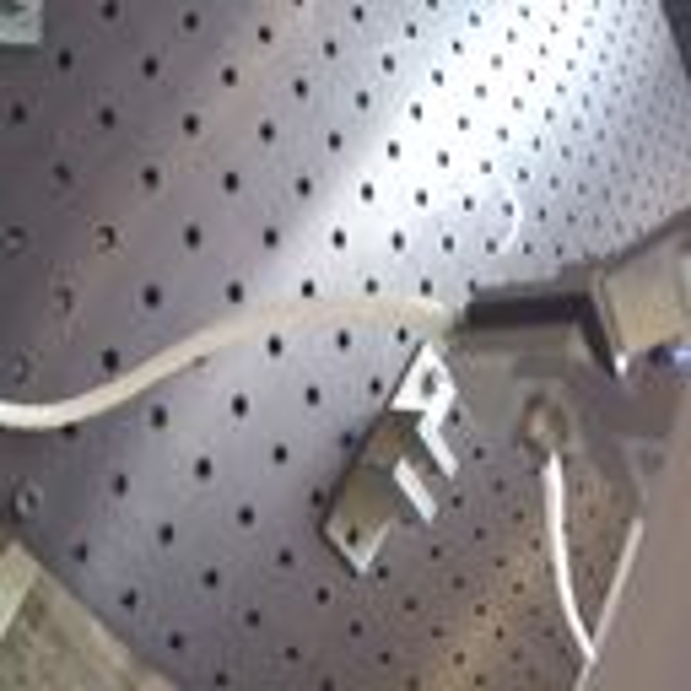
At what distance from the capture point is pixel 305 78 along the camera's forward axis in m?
0.248

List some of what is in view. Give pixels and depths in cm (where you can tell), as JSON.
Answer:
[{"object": "cable", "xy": [240, 326]}, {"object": "bracket-shaped clip", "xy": [407, 472], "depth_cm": 24.3}]

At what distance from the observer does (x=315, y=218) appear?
0.826 feet

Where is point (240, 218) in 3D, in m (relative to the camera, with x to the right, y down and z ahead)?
(-0.046, -0.041, 0.231)

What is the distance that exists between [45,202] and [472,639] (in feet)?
0.910

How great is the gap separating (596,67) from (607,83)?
17mm

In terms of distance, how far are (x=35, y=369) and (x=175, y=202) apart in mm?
73

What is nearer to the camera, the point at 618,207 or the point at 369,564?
the point at 369,564

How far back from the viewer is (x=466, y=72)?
31.0cm

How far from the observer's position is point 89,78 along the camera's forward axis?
193mm

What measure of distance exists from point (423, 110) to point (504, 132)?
0.070 m

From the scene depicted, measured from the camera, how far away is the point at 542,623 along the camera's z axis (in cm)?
35.0

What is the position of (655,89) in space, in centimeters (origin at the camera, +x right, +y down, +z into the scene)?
(28.9, -18.6, 46.4)

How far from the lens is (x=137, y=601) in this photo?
20.4 centimetres

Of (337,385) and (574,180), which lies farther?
(574,180)

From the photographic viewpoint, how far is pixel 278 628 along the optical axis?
23.9cm

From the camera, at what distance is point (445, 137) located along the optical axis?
29.9 centimetres
